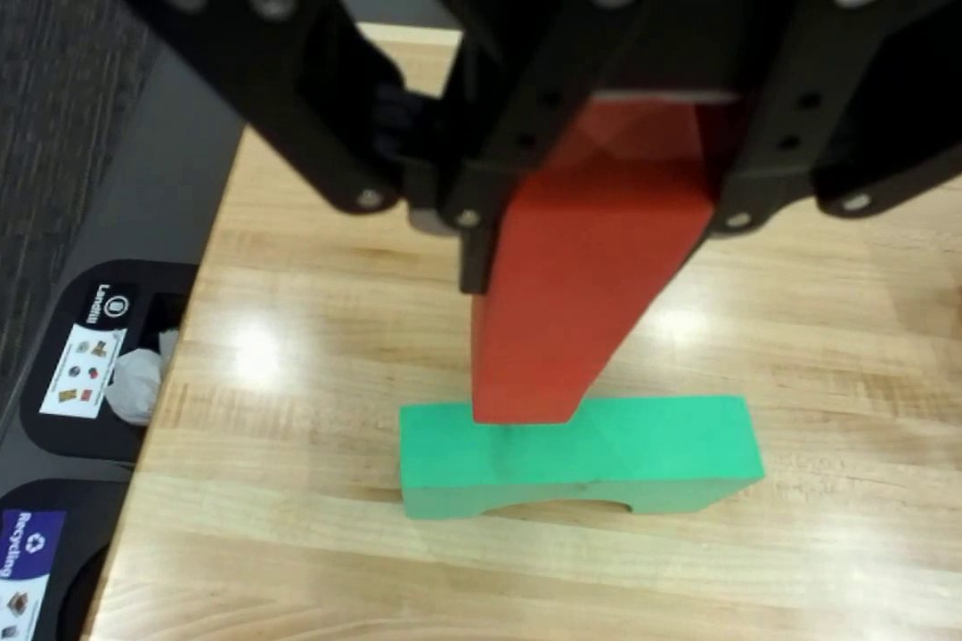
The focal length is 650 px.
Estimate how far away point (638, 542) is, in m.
0.282
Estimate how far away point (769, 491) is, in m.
0.292
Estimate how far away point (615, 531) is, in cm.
28.3
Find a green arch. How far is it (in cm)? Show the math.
Location: (618, 442)
Edge pixels: (400, 461), (759, 452)
Size in pixels = √((759 - 400)² + (461 - 452)²) = 359 px
Real size ≈ 13.1 cm
Distance from the camera = focal length × real size / size in pixels = 650 × 13.1 / 359 = 23.7 cm
